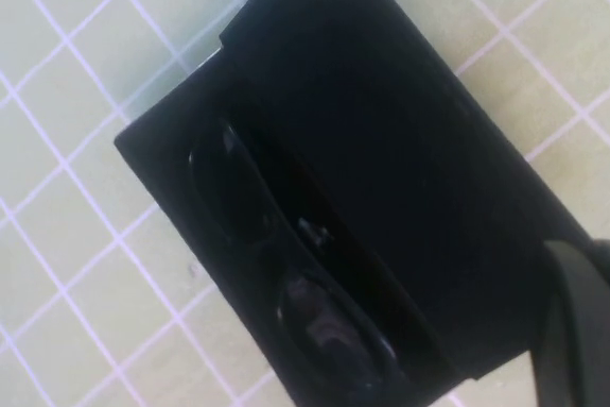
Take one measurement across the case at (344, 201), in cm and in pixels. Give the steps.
Real span ≈ 16.8 cm
Opposite edges: (221, 50), (484, 373)
Apparent span = √((484 − 221)² + (373 − 50)²) = 417 px
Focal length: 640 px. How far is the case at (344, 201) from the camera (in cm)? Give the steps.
Distance from the camera = focal length × real span / apparent span = 640 × 16.8 / 417 = 25.8 cm
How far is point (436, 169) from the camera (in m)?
0.238
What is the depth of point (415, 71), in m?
0.236
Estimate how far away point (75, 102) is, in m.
0.356
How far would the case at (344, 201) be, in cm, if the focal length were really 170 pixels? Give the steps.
Distance from the camera = focal length × real span / apparent span = 170 × 16.8 / 417 = 6.8 cm
